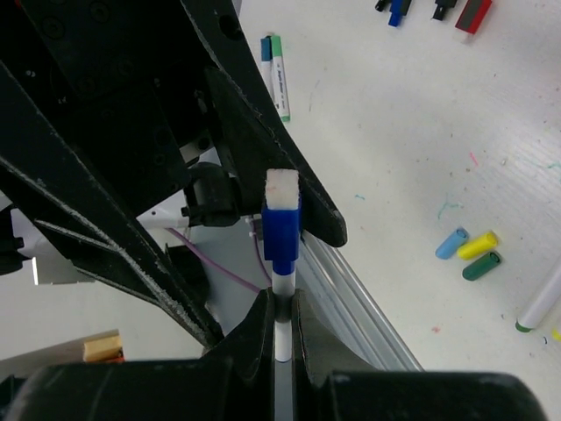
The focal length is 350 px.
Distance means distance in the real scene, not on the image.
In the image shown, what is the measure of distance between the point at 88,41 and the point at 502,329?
330mm

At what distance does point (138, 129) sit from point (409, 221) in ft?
0.914

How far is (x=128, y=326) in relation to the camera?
2447 millimetres

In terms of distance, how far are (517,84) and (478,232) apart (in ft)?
0.380

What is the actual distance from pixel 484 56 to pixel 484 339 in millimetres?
232

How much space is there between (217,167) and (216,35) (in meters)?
0.386

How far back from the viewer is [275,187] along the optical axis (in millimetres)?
103

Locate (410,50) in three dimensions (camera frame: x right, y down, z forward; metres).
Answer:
(0.113, -0.152, 0.314)

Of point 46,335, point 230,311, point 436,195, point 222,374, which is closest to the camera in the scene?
point 222,374

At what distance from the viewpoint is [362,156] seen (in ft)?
1.264

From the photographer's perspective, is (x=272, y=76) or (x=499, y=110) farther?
(x=272, y=76)

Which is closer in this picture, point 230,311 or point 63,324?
point 230,311

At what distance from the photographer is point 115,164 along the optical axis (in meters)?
0.134

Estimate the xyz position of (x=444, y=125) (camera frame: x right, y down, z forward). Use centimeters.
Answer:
(13.6, -7.8, 29.6)

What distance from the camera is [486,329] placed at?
0.955 feet

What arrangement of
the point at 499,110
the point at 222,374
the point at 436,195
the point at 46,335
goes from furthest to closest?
1. the point at 46,335
2. the point at 436,195
3. the point at 499,110
4. the point at 222,374

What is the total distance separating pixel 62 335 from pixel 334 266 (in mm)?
2522

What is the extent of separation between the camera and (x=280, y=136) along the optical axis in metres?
0.110

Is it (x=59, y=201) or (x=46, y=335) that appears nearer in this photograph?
(x=59, y=201)

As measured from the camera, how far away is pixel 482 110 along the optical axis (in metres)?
0.267

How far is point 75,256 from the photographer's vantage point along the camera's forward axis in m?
0.131

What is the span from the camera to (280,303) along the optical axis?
0.127 meters

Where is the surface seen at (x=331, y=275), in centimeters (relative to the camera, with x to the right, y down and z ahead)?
(6.0, 8.0, 46.4)
